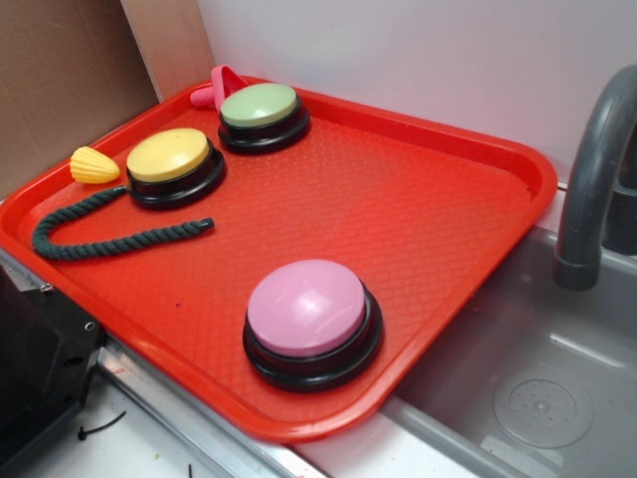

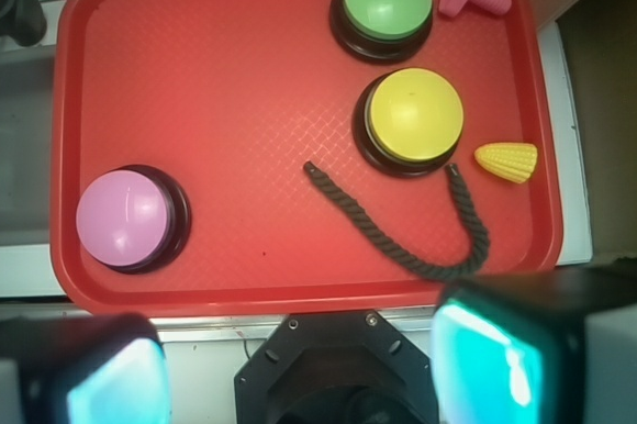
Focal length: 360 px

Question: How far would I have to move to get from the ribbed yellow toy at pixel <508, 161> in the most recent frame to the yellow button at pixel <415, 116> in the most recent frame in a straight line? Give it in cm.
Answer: 8.5 cm.

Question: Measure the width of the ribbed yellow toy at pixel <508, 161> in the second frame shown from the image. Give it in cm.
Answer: 3.0 cm.

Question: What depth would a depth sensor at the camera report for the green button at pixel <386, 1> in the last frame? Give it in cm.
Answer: 28.1 cm.

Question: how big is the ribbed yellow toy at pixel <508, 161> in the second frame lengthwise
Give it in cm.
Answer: 4.5 cm.

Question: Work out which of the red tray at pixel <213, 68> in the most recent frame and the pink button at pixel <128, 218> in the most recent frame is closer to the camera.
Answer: The pink button.

